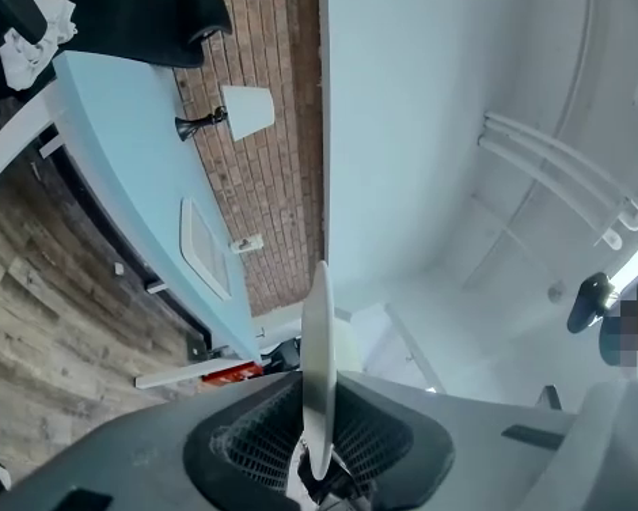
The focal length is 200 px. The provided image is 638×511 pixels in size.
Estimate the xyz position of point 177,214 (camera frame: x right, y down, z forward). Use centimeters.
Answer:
(-37.1, -11.5, 47.0)

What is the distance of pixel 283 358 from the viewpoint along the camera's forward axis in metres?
2.19

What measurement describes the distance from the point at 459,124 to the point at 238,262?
1824 mm

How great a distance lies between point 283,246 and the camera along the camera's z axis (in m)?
1.59

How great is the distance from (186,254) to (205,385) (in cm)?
163.4

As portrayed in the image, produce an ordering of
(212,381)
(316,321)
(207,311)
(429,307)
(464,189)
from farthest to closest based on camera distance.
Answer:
(429,307), (464,189), (212,381), (207,311), (316,321)

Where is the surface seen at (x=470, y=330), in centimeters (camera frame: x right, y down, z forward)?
(185.1, 88.3, 208.8)

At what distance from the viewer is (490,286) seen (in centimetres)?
208.8

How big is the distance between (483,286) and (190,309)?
2.97 m

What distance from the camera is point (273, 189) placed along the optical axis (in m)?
1.24

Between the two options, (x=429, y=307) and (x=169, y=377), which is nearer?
(x=169, y=377)

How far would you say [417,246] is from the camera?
2113 millimetres

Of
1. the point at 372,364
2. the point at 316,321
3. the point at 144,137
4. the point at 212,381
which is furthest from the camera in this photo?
the point at 372,364

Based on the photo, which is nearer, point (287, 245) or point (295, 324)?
point (287, 245)

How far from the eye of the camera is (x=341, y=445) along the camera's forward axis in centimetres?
7.6

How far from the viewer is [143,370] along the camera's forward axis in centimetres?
88.2

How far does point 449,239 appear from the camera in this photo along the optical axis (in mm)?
2299

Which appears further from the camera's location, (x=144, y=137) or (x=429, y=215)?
(x=429, y=215)

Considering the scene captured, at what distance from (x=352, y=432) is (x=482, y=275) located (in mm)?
2877

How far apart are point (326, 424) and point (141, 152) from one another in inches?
21.33

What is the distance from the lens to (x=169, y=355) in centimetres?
118.8

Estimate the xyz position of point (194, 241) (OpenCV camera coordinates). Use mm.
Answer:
(-339, -43, 509)

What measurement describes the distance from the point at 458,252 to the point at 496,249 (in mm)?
518
